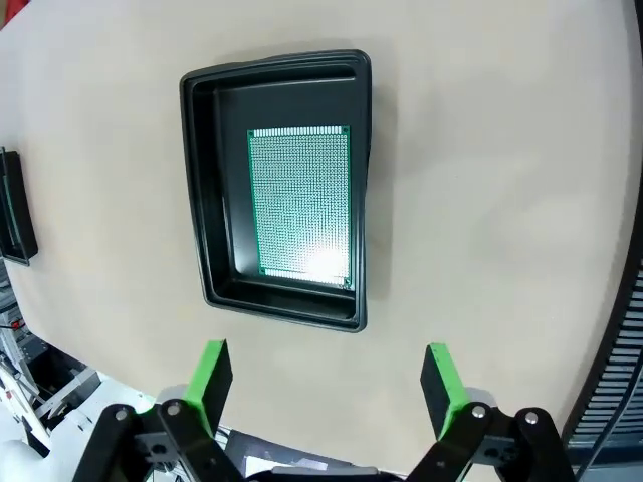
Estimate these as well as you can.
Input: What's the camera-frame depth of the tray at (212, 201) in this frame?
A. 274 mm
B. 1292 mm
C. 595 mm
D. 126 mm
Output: A
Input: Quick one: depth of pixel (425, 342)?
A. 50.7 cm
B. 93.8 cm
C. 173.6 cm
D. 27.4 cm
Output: D
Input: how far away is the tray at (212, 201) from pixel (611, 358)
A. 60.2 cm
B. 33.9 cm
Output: B
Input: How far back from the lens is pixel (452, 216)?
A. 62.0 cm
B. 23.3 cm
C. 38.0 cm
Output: B
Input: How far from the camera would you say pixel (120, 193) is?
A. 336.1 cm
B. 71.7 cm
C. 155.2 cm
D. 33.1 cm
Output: D
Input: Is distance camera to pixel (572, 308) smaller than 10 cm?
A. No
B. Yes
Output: A
